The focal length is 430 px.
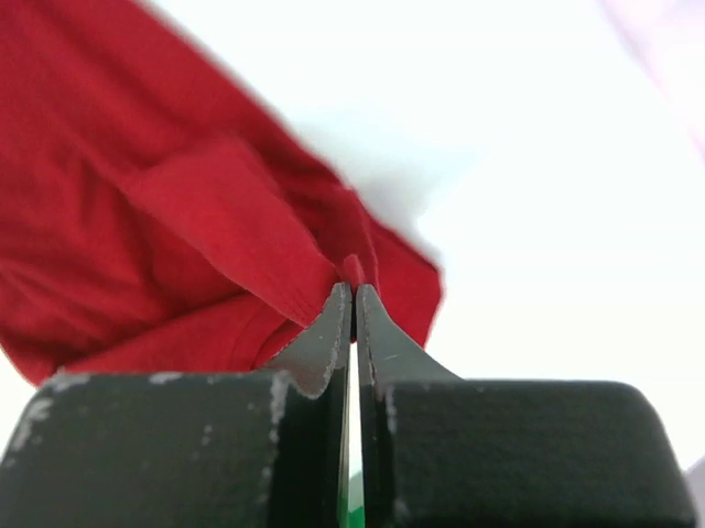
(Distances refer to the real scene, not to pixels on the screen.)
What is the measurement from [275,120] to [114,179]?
126 mm

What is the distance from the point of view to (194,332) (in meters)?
0.315

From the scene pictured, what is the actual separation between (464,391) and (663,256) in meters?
0.446

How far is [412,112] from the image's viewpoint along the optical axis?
1.179 feet

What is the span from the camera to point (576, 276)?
0.378 metres

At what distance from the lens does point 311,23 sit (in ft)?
1.138

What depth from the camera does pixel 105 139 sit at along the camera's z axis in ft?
1.012

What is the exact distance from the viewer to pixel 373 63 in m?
0.354

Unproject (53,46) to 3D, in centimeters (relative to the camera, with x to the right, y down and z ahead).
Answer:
(-21.1, -14.4, 29.5)

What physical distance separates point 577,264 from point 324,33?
296mm

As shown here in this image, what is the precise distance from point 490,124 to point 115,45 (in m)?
0.297

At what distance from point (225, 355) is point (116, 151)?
0.556 ft

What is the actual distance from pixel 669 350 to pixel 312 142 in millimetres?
384

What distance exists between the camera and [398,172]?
1.184ft

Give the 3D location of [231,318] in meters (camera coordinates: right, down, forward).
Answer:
(-0.091, 0.047, 0.312)

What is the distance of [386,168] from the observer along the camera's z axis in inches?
14.16

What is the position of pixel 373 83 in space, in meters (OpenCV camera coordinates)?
(0.015, -0.143, 0.355)

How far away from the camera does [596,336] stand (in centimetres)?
38.5
